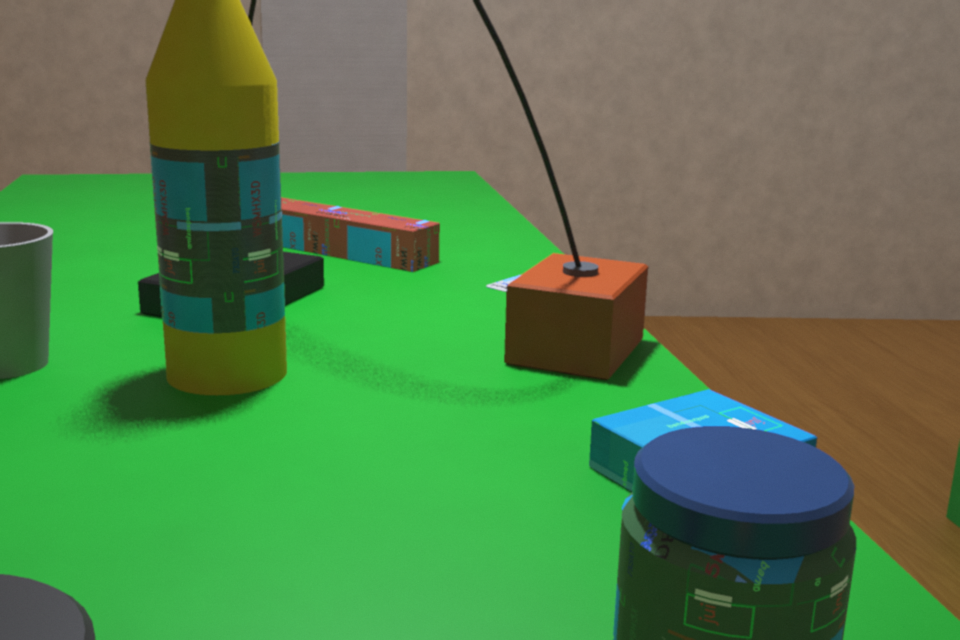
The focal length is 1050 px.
The camera's distance to the box at (360,235) comes out to 0.950 m.
The camera's distance to pixel (43,357) comes out to 0.679 m.
The camera's distance to the jar at (734,539) comes out to 0.305 m.
The camera's distance to pixel (206,368) comes out to 0.638 m.
The camera's distance to pixel (90,64) comes out to 3.321 m.
The camera's distance to pixel (541,144) comes out to 0.657 m.
